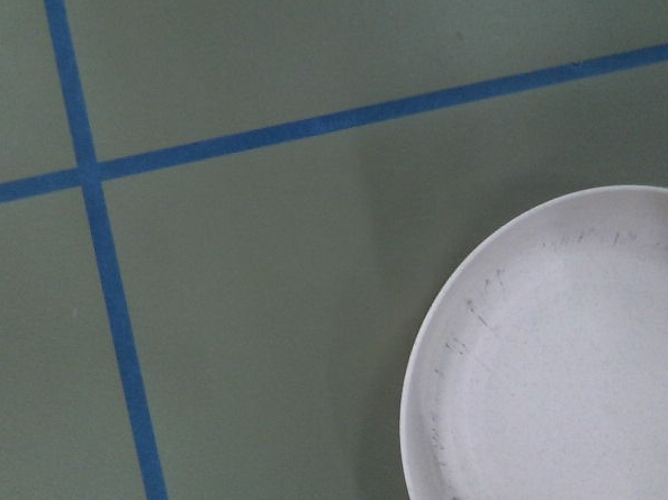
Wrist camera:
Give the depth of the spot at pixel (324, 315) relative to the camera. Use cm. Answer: 26.7 cm
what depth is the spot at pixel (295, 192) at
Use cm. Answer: 27.0 cm
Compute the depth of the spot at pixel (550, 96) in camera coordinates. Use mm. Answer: 284 mm
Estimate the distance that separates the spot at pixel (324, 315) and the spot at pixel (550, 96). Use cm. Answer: 16.9 cm
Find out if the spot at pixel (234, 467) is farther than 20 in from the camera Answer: No
